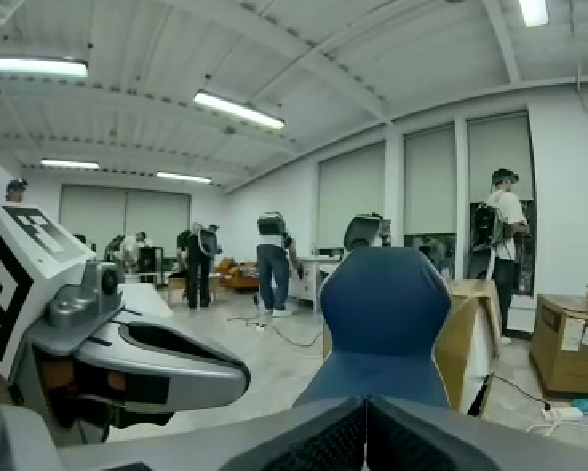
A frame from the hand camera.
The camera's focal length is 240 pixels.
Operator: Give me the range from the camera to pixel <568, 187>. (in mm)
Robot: 1394 millimeters
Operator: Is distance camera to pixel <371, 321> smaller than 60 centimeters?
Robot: no
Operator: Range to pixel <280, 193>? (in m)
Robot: 5.230 meters
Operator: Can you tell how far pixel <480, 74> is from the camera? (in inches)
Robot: 78.7 inches
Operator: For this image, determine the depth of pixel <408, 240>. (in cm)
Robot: 302.1 centimeters
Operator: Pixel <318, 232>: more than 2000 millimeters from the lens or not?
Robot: yes
